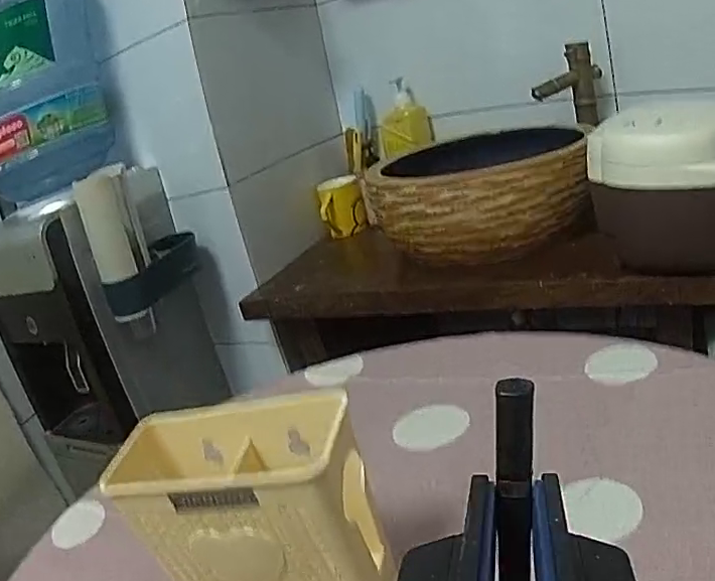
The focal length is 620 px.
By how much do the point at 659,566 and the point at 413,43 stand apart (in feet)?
3.618

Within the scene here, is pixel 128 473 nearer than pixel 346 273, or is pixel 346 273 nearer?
pixel 128 473

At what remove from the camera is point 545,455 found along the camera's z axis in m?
0.466

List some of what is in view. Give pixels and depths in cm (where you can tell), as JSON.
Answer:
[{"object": "basket", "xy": [255, 524], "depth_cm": 30.1}, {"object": "plain dark chopstick", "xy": [512, 433]}]

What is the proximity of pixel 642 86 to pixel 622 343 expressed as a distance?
668 mm

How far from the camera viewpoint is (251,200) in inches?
42.99

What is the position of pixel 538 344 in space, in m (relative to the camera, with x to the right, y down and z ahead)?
(0.189, 0.057, 0.627)

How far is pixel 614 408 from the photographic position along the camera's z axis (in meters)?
0.492

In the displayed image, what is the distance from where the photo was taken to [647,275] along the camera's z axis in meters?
0.712

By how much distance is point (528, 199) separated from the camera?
2.670ft

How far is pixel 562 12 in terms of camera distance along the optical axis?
103.1 centimetres

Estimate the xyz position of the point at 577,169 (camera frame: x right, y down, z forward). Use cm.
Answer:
(30.3, -17.4, 82.2)

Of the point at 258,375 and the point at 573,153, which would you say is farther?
the point at 258,375

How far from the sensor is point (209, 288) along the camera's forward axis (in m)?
1.162

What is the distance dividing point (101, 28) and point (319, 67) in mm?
475

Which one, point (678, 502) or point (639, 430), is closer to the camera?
point (678, 502)

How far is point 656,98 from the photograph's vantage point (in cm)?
101.5

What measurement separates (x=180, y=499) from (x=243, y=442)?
0.068 meters
